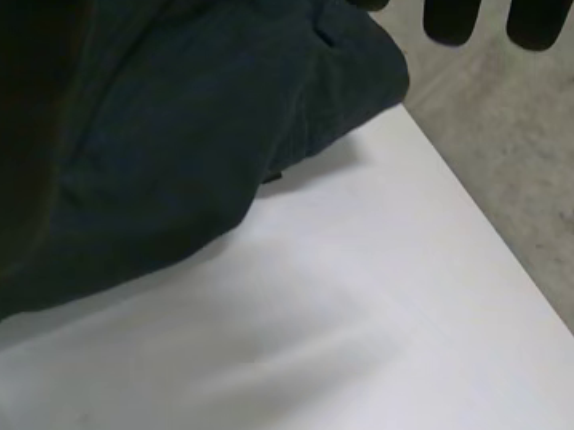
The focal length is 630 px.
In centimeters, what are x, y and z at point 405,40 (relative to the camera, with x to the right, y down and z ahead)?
(13.5, -19.8, 71.0)

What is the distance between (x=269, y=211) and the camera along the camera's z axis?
36.3 cm

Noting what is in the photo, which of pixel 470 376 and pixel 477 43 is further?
pixel 477 43

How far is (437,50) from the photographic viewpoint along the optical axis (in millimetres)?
690

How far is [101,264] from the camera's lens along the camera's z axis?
0.234 metres

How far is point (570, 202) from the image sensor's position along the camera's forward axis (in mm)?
617

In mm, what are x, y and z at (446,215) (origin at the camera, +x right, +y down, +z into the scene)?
(149, 0, 574)

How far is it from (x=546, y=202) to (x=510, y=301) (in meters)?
0.144

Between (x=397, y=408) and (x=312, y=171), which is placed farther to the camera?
(x=312, y=171)

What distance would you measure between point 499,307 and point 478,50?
297mm

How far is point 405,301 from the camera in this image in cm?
39.9

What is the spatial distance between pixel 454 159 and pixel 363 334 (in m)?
0.398

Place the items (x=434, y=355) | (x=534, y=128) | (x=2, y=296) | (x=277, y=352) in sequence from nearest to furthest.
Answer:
(x=2, y=296), (x=277, y=352), (x=434, y=355), (x=534, y=128)

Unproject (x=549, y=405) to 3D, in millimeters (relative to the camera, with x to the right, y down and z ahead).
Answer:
(195, 142, 449)

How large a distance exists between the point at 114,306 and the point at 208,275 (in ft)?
0.183

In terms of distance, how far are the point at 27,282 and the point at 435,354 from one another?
0.822ft

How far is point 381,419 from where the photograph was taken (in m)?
0.298

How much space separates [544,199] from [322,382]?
0.436 m

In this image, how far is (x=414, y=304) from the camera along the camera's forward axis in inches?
15.94

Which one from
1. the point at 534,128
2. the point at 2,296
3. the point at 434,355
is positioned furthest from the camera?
the point at 534,128

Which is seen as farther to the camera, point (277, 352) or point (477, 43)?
point (477, 43)

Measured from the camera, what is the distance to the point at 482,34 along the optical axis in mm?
661

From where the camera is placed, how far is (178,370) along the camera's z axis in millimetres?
241
